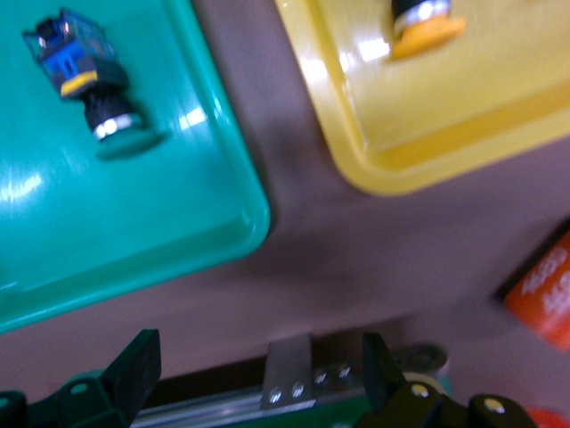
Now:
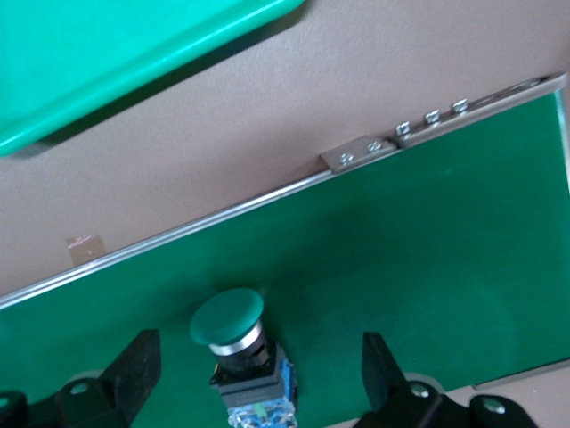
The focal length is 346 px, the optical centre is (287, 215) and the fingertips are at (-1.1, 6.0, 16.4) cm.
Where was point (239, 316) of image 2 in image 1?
out of view
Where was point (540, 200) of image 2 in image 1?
out of view
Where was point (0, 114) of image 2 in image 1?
[3, 288]
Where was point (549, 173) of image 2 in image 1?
out of view
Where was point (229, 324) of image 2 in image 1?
out of view
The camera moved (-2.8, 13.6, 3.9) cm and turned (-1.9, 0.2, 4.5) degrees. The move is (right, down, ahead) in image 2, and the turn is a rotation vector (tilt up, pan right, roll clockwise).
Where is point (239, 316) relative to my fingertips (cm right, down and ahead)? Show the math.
In image 1: out of view, so can't triangulate
Depth ≈ 17.8 cm
Right of the camera = (x − centre x) × depth / focal length = (239 − 287) × 17.8 / 346 = -2.5 cm
Down from the camera = (y − centre y) × depth / focal length = (316 − 215) × 17.8 / 346 = 5.2 cm
Offset = (right, down, depth) − fingertips = (-2.5, 5.2, 17.8) − (-1.1, 6.0, 16.4) = (-1.4, -0.8, 1.4) cm
Between the fingers? no
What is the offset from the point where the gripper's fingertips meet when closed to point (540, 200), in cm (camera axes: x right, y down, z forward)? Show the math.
In image 1: out of view, so can't triangulate
Depth ≈ 17.3 cm
Right of the camera ≈ 12.8 cm
Down from the camera ≈ -0.8 cm
Offset = (right, down, depth) − fingertips = (12.8, -0.8, 17.3) − (-1.1, 6.0, 16.4) = (13.9, -6.8, 0.9) cm
Between the fingers? no
